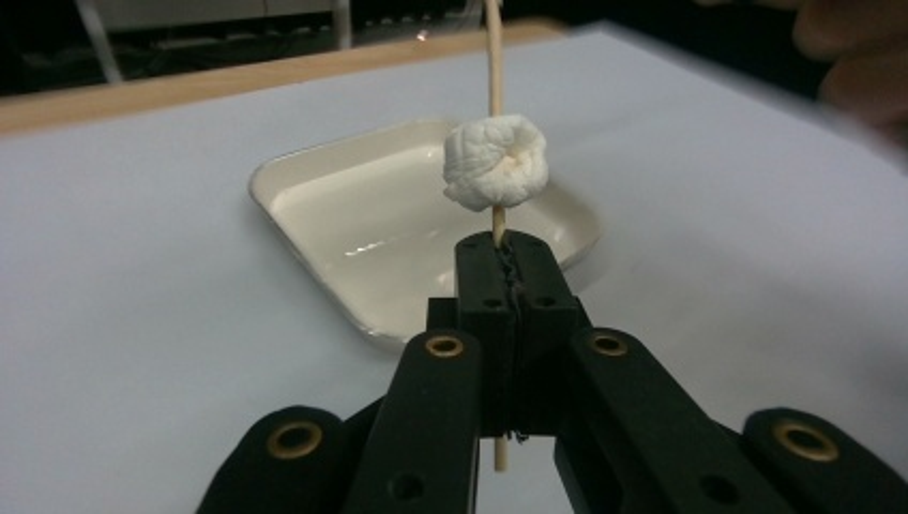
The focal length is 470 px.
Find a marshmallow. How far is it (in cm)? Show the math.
Location: (495, 168)
Endpoints: (446, 163), (545, 163)
Size in pixels = 545 − 446 = 99 px
Physical size ≈ 2.5 cm
Distance from the camera = focal length × physical size ÷ size in pixels = 470 × 2.5 ÷ 99 = 11.9 cm
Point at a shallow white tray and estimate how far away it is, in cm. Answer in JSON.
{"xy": [365, 215], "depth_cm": 25.9}
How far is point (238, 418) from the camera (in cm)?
16.9
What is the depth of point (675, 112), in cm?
41.3
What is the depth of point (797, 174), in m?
0.357
